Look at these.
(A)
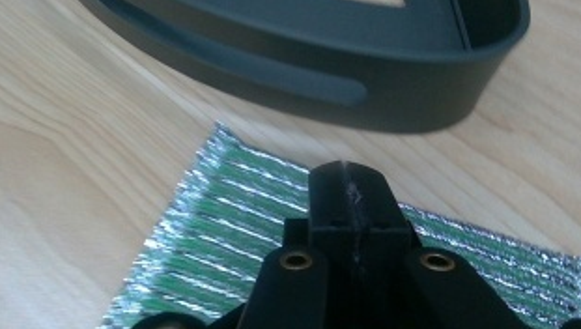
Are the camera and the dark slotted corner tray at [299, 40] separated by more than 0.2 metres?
no
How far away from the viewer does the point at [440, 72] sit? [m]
0.125 metres from the camera.
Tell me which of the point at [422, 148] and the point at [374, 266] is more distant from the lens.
Farther: the point at [422, 148]
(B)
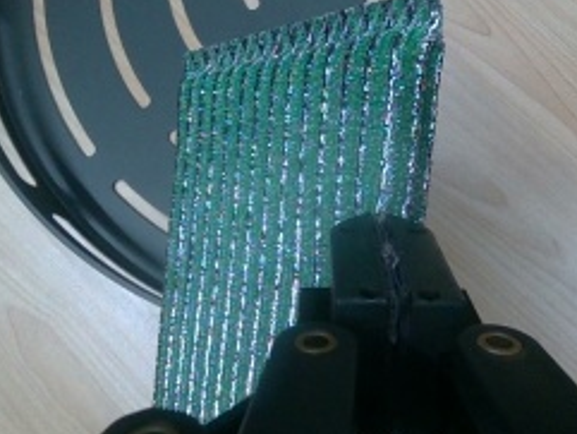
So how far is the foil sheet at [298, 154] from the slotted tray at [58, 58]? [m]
I get 0.226 metres.
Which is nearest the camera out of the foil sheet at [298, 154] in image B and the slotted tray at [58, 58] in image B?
Looks like the foil sheet.
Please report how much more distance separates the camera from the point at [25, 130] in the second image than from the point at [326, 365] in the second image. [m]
My estimate is 0.233 metres.
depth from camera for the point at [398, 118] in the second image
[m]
0.114 metres, roughly.
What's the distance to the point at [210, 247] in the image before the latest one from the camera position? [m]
Estimated at 0.133 metres.
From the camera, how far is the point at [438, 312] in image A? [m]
Roughly 0.058 metres from the viewpoint.
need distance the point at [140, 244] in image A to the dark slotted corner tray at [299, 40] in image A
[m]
0.083 metres or so.
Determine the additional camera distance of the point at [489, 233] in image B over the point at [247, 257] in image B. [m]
Roughly 0.106 metres.
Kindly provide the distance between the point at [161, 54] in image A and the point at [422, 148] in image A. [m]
That's roughly 0.108 metres.
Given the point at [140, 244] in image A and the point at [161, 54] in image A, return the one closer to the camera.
That would be the point at [140, 244] in image A.
